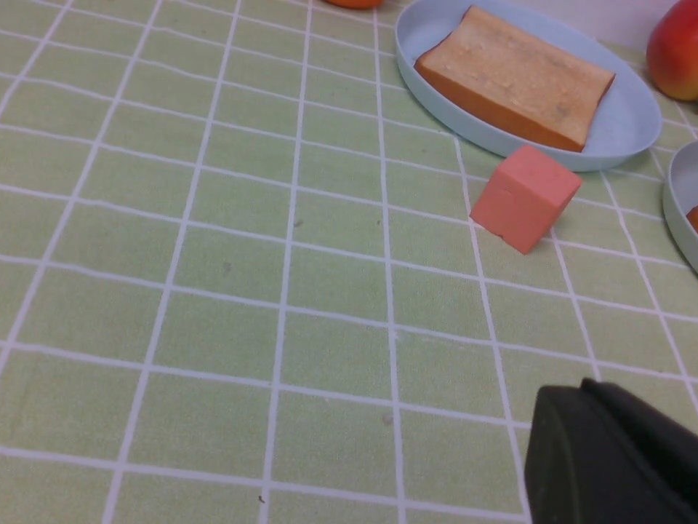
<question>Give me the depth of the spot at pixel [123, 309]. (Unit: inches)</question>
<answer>10.1 in.</answer>
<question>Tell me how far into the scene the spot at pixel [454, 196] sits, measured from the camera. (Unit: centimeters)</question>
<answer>36.5 cm.</answer>
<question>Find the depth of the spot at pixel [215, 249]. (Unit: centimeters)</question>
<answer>29.1 cm.</answer>
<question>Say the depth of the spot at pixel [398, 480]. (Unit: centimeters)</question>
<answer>23.7 cm.</answer>
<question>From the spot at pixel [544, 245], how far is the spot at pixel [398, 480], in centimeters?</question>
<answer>17.1 cm.</answer>
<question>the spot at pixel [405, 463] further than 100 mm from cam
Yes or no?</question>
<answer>Yes.</answer>
